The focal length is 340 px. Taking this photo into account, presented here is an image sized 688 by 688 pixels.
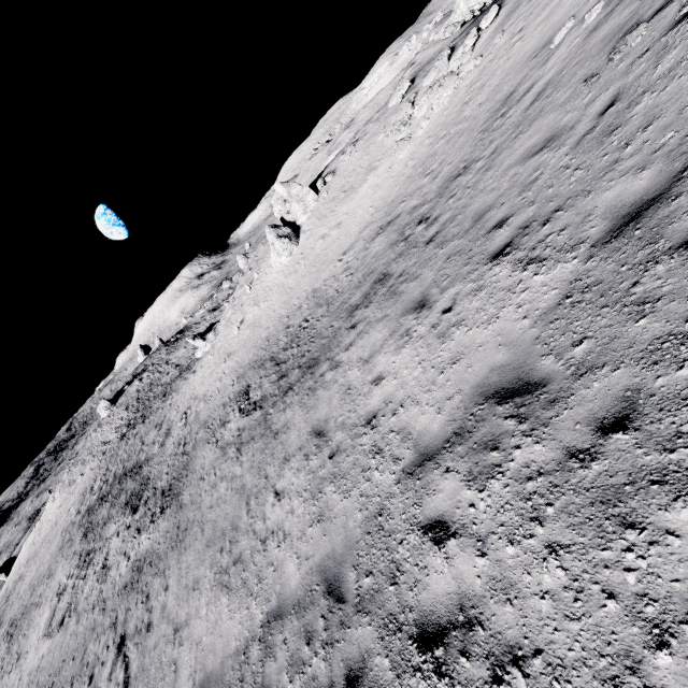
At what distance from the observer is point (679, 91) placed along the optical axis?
4543 millimetres

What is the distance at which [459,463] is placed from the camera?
4.54m

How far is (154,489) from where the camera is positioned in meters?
21.2

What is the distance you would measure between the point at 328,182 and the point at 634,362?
86.1ft

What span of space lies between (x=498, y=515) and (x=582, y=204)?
14.9 ft

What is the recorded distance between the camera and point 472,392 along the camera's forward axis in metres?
5.14

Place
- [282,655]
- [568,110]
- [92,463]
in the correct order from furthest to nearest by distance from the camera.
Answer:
[92,463] → [568,110] → [282,655]

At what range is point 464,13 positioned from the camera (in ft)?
97.9

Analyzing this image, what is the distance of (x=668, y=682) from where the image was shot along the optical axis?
203 centimetres

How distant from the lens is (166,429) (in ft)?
98.5

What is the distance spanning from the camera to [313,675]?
477cm

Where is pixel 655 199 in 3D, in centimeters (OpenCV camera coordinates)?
(363, -169, 402)

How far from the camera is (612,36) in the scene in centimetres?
705

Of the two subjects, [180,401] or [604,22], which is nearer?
[604,22]

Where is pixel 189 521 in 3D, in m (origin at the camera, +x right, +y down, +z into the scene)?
(-6.26, 7.22, 13.97)

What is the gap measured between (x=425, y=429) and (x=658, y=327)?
336 centimetres

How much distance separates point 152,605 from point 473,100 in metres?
22.1

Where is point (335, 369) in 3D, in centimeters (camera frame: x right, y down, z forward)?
(-26, 81, 1109)

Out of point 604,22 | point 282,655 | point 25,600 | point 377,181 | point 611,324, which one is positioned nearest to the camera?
point 611,324

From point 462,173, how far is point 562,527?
10.8 meters

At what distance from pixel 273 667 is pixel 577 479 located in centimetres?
579

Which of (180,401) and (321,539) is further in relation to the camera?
(180,401)

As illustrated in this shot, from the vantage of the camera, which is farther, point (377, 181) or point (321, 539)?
point (377, 181)
